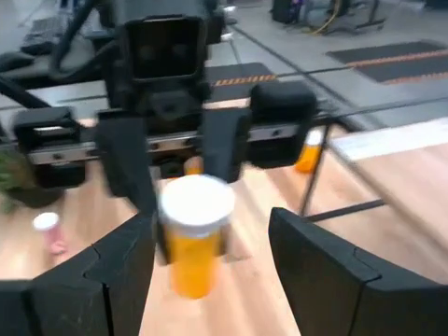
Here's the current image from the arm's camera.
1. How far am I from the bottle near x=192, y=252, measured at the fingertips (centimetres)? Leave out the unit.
1.6
